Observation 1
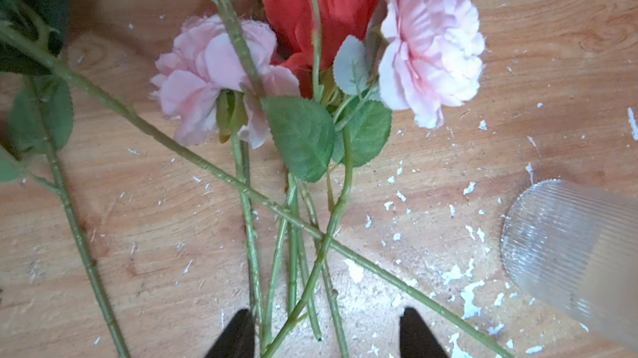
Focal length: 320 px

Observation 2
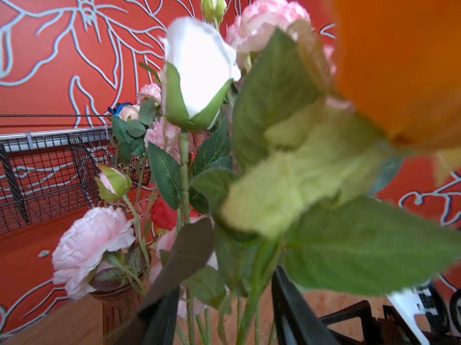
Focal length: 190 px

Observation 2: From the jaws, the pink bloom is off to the left as seen in the photo.
